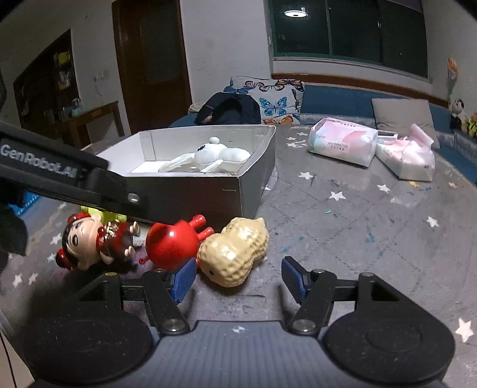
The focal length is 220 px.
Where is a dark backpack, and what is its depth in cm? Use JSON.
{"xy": [227, 108], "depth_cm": 132.0}
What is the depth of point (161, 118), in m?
2.388
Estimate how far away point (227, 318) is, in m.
0.154
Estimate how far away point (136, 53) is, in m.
1.925
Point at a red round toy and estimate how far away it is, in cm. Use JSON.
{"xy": [169, 244], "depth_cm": 16.8}
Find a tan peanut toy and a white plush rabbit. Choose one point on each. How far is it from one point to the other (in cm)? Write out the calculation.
Tan peanut toy: pixel (227, 255), depth ≈ 15.8 cm
White plush rabbit: pixel (212, 156), depth ≈ 31.7 cm
Difference across the image ≈ 11.2 cm
Depth difference = 31.7 - 15.8 = 15.9 cm
Straight-line distance = √(difference across the image² + depth difference²) = √(11.2² + 15.9²) = 19.4 cm
